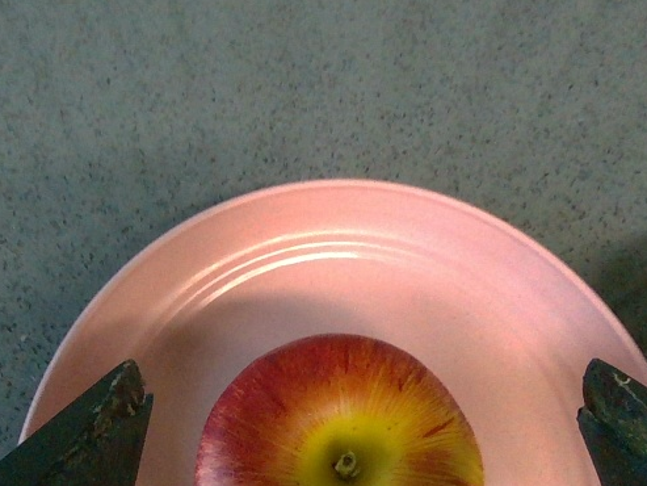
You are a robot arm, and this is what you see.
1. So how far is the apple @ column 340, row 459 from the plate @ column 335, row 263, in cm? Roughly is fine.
They're about 10 cm apart.
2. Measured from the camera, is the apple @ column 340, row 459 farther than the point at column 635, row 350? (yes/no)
no
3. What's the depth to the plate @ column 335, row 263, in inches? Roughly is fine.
Looks like 8 in.
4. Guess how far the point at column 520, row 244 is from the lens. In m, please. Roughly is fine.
The depth is 0.19 m.
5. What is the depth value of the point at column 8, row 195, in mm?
226 mm or so.
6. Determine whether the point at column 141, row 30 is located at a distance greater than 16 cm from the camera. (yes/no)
yes
